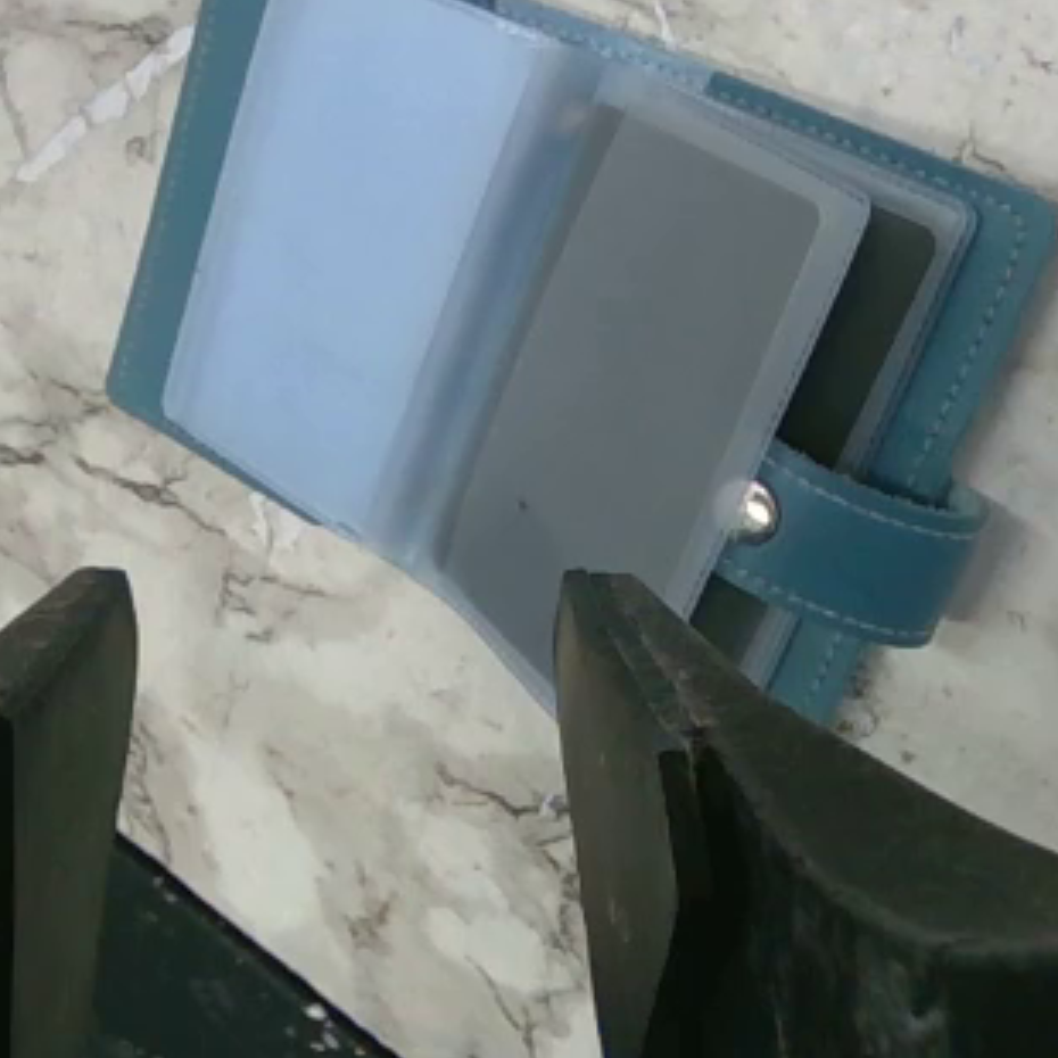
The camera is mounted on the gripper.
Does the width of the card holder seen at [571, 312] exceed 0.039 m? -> yes
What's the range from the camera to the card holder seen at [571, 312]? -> I'd estimate 9.1 in.
